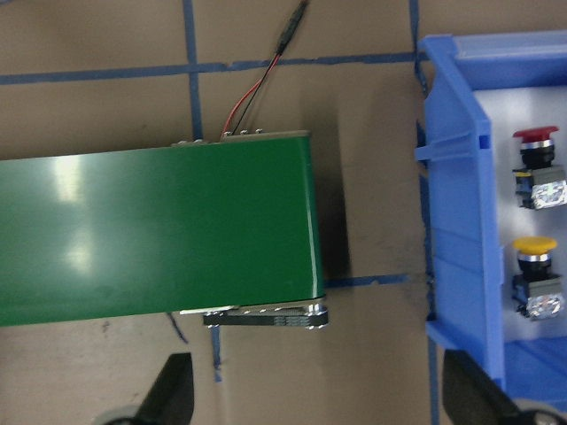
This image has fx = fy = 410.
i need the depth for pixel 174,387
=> ~0.123 meters
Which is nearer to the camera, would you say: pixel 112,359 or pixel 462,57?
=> pixel 462,57
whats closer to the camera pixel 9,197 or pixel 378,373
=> pixel 9,197
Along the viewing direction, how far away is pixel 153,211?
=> ~0.369 meters
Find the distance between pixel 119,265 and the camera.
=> ~0.371 meters
